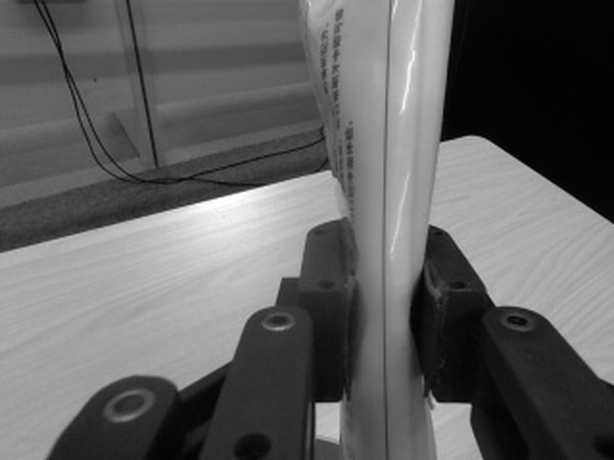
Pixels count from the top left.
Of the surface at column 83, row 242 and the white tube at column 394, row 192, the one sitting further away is the surface at column 83, row 242.
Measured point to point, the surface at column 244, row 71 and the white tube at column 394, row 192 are 160 cm apart.
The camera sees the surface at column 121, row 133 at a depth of 166 cm.
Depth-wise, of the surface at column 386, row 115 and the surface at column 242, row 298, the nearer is the surface at column 386, row 115.
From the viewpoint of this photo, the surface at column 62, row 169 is 149 cm away.
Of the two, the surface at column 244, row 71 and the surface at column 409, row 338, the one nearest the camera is the surface at column 409, row 338.
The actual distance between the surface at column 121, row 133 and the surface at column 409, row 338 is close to 178 cm.
